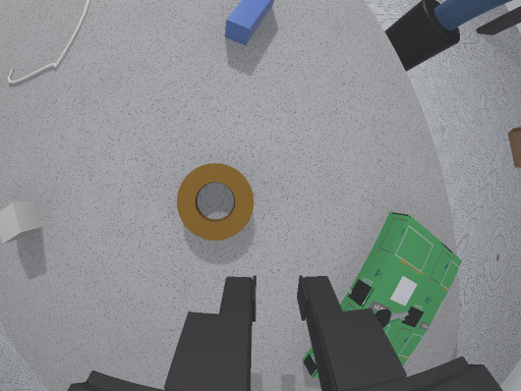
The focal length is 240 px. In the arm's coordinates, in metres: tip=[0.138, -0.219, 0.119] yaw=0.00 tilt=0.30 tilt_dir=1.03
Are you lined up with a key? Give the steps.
Key: at (388, 316)
Spot straight below the gripper: (249, 240)
Gap right in the image ≈ 0.138 m
Gap up in the image ≈ -0.082 m
Image right, in the arm's axes = (cos(yaw), sin(yaw)) = (cos(0.00), sin(0.00)) = (1.000, 0.000)
Image up, in the arm's axes = (-sin(yaw), cos(yaw)) = (0.000, 1.000)
Move = gap right · image right + gap up · image up = 0.138 · (1.000, 0.000) + (-0.082) · (0.000, 1.000) = (0.138, -0.082) m
Goal = tip + move = (0.138, -0.219) + (0.138, -0.082) = (0.276, -0.301) m
Distance to move = √(0.138² + (-0.082)²) = 0.161 m
Lined up (within 0.02 m)? 0.161 ≥ 0.02, so no
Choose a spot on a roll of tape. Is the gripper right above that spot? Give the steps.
Roll of tape: at (210, 226)
Spot straight below the gripper: (249, 240)
Gap right in the image ≈ -0.034 m
Gap up in the image ≈ 0.016 m
Image right, in the arm's axes = (cos(yaw), sin(yaw)) = (cos(0.00), sin(0.00)) = (1.000, 0.000)
Image up, in the arm's axes = (-sin(yaw), cos(yaw)) = (0.000, 1.000)
Move = gap right · image right + gap up · image up = -0.034 · (1.000, 0.000) + 0.016 · (0.000, 1.000) = (-0.034, 0.016) m
Goal = tip + move = (0.138, -0.219) + (-0.034, 0.016) = (0.104, -0.203) m
Distance to move = √((-0.034)² + 0.016²) = 0.038 m
Lined up (within 0.02 m)? 0.038 ≥ 0.02, so no
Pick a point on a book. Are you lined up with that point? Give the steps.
Book: at (401, 282)
Spot straight below the gripper: (249, 240)
Gap right in the image ≈ 0.152 m
Gap up in the image ≈ -0.047 m
Image right, in the arm's axes = (cos(yaw), sin(yaw)) = (cos(0.00), sin(0.00)) = (1.000, 0.000)
Image up, in the arm's axes = (-sin(yaw), cos(yaw)) = (0.000, 1.000)
Move = gap right · image right + gap up · image up = 0.152 · (1.000, 0.000) + (-0.047) · (0.000, 1.000) = (0.152, -0.047) m
Goal = tip + move = (0.138, -0.219) + (0.152, -0.047) = (0.290, -0.266) m
Distance to move = √(0.152² + (-0.047)²) = 0.159 m
Lined up (within 0.02 m)? 0.159 ≥ 0.02, so no
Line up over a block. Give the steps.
Block: at (246, 19)
Spot straight below the gripper: (249, 240)
Gap right in the image ≈ -0.010 m
Gap up in the image ≈ 0.198 m
Image right, in the arm's axes = (cos(yaw), sin(yaw)) = (cos(0.00), sin(0.00)) = (1.000, 0.000)
Image up, in the arm's axes = (-sin(yaw), cos(yaw)) = (0.000, 1.000)
Move = gap right · image right + gap up · image up = -0.010 · (1.000, 0.000) + 0.198 · (0.000, 1.000) = (-0.010, 0.198) m
Goal = tip + move = (0.138, -0.219) + (-0.010, 0.198) = (0.128, -0.021) m
Distance to move = √((-0.010)² + 0.198²) = 0.198 m
Already lined up (within 0.02 m)? 0.198 ≥ 0.02, so no
